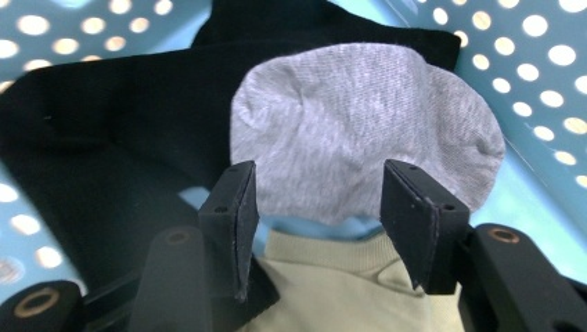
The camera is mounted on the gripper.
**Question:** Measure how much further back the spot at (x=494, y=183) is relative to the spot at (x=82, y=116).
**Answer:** 22 millimetres.

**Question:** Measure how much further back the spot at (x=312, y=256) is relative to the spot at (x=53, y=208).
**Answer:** 34 millimetres.

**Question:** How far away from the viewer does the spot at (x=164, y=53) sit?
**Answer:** 149 millimetres.

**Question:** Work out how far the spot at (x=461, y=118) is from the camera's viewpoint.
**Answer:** 139 millimetres.

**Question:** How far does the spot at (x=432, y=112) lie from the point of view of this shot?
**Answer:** 136 millimetres.

